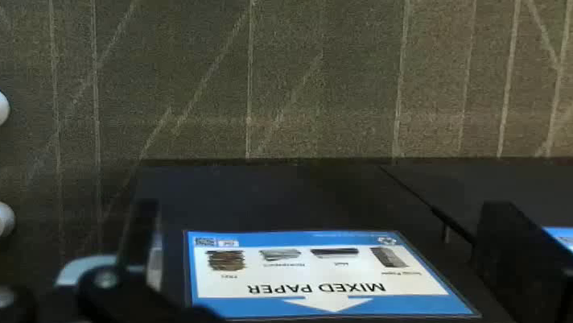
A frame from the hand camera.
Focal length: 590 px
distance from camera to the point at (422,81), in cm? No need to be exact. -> approximately 124 centimeters
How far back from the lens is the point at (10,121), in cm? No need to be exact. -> approximately 111 centimeters
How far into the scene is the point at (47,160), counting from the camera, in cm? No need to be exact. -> approximately 114 centimeters
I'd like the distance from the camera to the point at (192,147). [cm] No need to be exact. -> approximately 119 centimeters
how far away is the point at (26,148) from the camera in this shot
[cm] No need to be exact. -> approximately 113 centimeters
